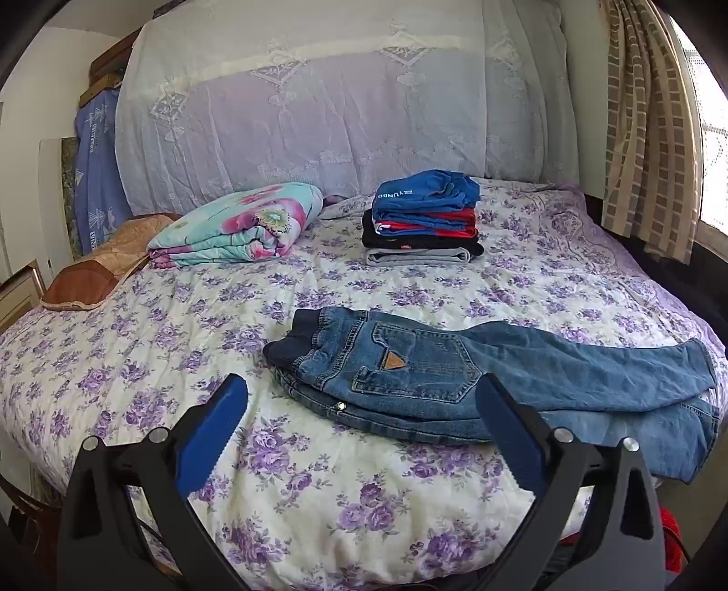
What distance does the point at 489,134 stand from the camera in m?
0.762

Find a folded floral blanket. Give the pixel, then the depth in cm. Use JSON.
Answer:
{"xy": [236, 227], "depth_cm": 59.3}

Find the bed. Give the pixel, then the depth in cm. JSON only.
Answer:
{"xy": [137, 363], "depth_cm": 29.0}

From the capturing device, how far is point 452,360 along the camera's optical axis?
0.294m

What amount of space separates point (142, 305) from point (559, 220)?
3.838 feet

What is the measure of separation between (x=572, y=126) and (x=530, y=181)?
342 millimetres

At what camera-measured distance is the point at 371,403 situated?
0.787 feet

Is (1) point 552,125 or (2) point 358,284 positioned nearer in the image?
(2) point 358,284

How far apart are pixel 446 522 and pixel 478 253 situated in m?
0.550

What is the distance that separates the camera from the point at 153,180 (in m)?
0.835

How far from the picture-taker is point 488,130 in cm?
75.5

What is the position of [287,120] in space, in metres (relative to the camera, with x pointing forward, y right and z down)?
(0.797, -0.254, -0.614)

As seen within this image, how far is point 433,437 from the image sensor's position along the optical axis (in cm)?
20.5

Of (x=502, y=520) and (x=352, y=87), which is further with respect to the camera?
(x=352, y=87)

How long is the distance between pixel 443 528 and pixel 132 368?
0.404m

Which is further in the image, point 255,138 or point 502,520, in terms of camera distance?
point 255,138

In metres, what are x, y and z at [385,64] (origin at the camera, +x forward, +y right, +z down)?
(0.703, 0.082, -0.801)

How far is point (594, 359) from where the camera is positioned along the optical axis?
0.259 m

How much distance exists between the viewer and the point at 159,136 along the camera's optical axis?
2.423 feet
